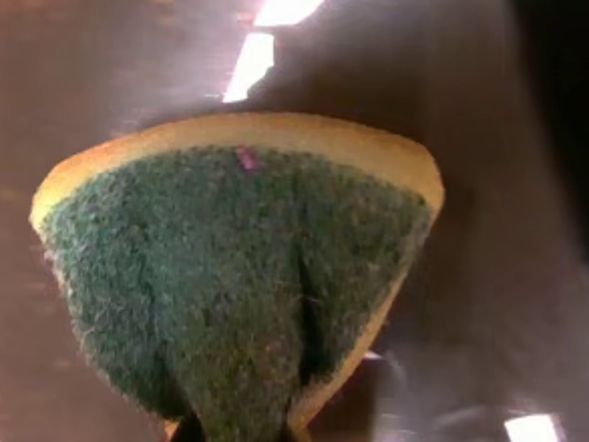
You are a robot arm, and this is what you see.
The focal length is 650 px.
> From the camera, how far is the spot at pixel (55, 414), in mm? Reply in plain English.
The spot at pixel (55, 414) sits 145 mm from the camera.
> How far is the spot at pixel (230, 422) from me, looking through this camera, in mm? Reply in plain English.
The spot at pixel (230, 422) is at a depth of 82 mm.
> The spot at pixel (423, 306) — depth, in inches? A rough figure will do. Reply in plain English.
Relative to the camera, the spot at pixel (423, 306) sits at a depth of 5 in.
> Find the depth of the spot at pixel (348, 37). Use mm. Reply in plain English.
The range from the camera to the spot at pixel (348, 37) is 123 mm.
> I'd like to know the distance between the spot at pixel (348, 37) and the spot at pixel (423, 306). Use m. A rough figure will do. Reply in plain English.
As the crow flies, the spot at pixel (348, 37) to the spot at pixel (423, 306) is 0.06 m.
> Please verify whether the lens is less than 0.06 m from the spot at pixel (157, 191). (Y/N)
N
